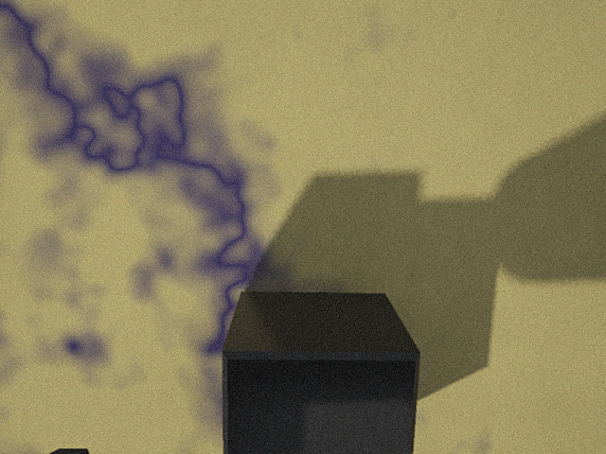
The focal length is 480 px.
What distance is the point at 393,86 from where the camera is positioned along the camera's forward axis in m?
0.111

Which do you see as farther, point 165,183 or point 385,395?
point 165,183

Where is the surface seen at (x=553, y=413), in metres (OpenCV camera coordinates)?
(0.066, 0.049, 0.128)

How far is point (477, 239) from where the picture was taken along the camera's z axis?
11.9cm

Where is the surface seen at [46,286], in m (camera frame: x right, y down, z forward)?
(-0.063, 0.014, 0.118)

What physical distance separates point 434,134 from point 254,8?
50 mm

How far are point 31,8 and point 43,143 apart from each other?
0.096 feet

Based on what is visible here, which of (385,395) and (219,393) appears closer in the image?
(385,395)

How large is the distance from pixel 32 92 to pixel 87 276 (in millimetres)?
44

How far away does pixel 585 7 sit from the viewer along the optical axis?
10.9 centimetres

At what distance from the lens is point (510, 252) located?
4.70 inches

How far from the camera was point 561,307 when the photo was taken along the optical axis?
122 millimetres

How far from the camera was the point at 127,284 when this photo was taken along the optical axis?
11.9 centimetres

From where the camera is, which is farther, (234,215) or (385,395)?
(234,215)

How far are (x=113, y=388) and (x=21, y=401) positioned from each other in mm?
24

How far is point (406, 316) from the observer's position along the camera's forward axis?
122 mm

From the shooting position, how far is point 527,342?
0.124 m
